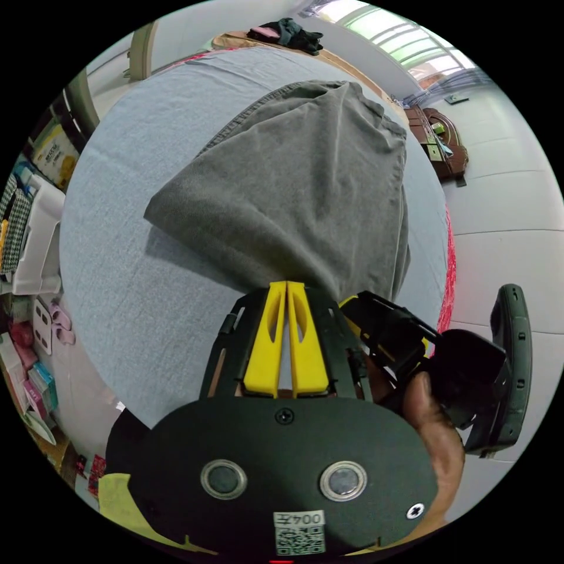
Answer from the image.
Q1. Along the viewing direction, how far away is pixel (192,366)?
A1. 7 in

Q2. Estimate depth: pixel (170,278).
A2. 7 in

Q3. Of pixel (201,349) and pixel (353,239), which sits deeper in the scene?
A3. Pixel (353,239)

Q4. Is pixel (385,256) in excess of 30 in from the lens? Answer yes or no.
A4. No

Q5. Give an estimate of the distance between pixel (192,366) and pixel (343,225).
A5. 13 in

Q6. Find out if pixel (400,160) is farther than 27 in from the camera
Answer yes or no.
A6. No

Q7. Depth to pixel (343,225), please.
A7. 11 in

